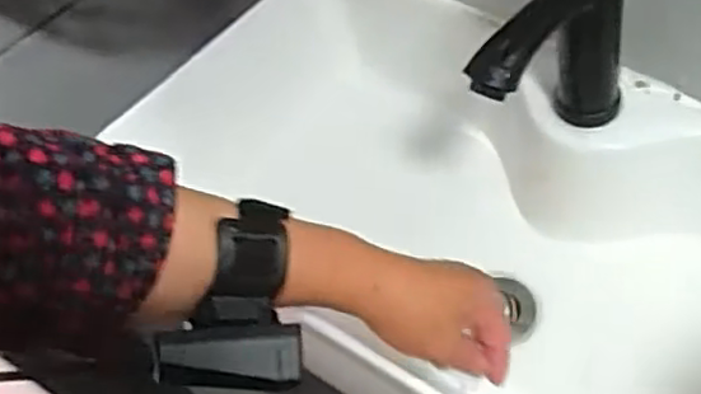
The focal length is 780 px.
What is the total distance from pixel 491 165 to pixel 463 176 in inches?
1.18

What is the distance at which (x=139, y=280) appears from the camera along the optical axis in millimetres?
381

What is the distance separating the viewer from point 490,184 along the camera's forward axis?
702mm

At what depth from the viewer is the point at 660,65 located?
1.826 ft

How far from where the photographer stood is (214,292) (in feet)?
1.366

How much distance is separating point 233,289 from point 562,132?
28.2cm

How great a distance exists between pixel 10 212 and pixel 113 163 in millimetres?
50

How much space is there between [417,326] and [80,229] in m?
0.180

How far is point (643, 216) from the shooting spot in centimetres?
59.2

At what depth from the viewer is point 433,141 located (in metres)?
0.723

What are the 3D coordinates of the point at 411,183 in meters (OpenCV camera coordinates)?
(0.060, -0.012, 0.749)

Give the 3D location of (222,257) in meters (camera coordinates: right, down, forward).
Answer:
(-0.060, 0.031, 0.411)

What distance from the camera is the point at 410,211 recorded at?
2.478 ft

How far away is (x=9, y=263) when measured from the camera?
0.355m

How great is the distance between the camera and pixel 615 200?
0.593 m

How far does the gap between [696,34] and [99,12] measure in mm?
580

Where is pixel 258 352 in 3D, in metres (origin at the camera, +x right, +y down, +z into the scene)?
(-0.044, 0.080, 0.413)
